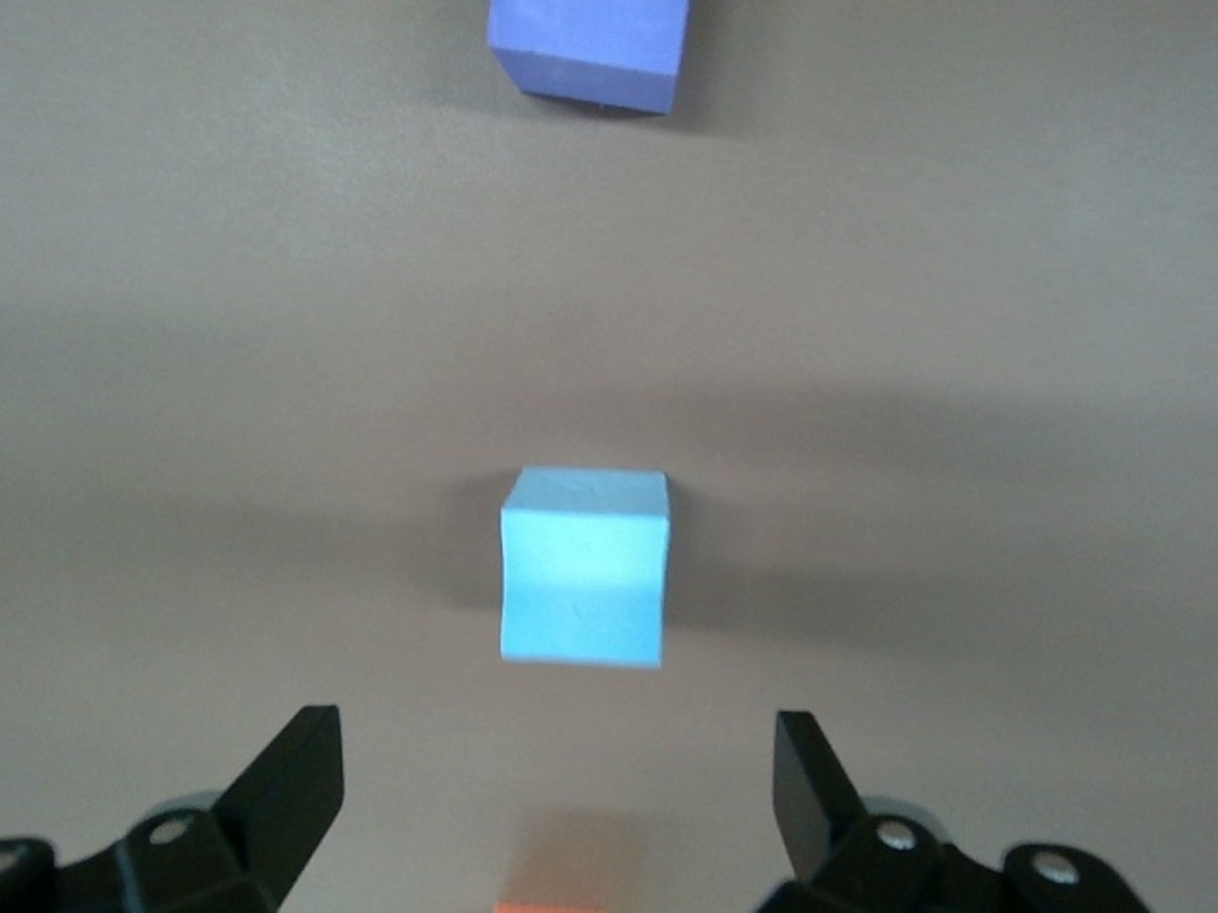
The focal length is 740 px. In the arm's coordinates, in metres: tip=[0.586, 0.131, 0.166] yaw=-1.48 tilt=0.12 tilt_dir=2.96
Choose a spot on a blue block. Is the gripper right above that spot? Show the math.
Blue block: at (585, 563)
Spot straight below the gripper: (590, 553)
Gap right in the picture ≈ -0.002 m
Gap up in the picture ≈ -0.004 m
Picture right, in the arm's axes = (cos(yaw), sin(yaw)) = (cos(-1.48), sin(-1.48)) = (0.091, -0.996)
Picture up, in the arm's axes = (-sin(yaw), cos(yaw)) = (0.996, 0.091)
Move = gap right × picture right + gap up × picture up = -0.002 × (0.091, -0.996) + (-0.004) × (0.996, 0.091) = (-0.004, 0.002) m
Target = tip + move = (0.586, 0.131) + (-0.004, 0.002) = (0.582, 0.133) m
Distance to move = √((-0.004)² + 0.002²) = 0.004 m
Lined up (within 0.02 m)? 0.004 < 0.02, so yes
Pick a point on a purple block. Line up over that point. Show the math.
Purple block: at (587, 50)
Spot straight below the gripper: (590, 553)
Gap right in the picture ≈ 0.002 m
Gap up in the picture ≈ 0.167 m
Picture right, in the arm's axes = (cos(yaw), sin(yaw)) = (cos(-1.48), sin(-1.48)) = (0.091, -0.996)
Picture up, in the arm's axes = (-sin(yaw), cos(yaw)) = (0.996, 0.091)
Move = gap right × picture right + gap up × picture up = 0.002 × (0.091, -0.996) + 0.167 × (0.996, 0.091) = (0.167, 0.013) m
Target = tip + move = (0.586, 0.131) + (0.167, 0.013) = (0.753, 0.144) m
Distance to move = √(0.167² + 0.013²) = 0.168 m
Lined up to begin with (within 0.02 m)? 0.168 ≥ 0.02, so no
